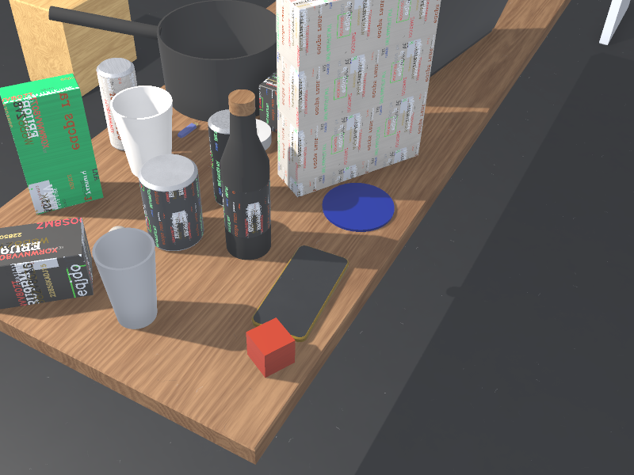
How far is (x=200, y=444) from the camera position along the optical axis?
4.993ft

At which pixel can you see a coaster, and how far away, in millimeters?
[358, 207], 1069 millimeters

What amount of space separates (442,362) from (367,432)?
253mm

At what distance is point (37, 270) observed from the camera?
890mm

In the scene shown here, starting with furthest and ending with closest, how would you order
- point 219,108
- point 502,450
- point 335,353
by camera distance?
point 335,353 → point 502,450 → point 219,108

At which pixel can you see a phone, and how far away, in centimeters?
[302, 291], 94.1 centimeters

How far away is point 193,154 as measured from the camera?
1.15 m

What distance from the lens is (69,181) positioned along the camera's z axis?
1.03 metres

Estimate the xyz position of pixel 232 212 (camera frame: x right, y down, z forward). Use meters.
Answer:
(-0.105, -0.031, 0.940)

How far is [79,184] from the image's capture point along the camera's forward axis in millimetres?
1043

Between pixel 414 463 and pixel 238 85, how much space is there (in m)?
0.82

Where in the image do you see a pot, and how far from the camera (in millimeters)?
(204,39), 1318 millimeters

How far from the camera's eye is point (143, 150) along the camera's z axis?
3.489 ft

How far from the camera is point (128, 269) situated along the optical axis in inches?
32.28

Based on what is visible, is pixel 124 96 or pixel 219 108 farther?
pixel 219 108

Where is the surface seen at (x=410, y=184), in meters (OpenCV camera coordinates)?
(0.138, -0.078, 1.115)

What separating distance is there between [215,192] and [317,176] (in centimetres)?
14.6

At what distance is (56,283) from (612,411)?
1210mm

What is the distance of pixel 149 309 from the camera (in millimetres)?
888

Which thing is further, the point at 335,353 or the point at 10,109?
the point at 335,353

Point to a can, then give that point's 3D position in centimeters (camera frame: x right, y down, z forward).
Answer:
[172, 201], at (-17.9, -4.5, 93.7)
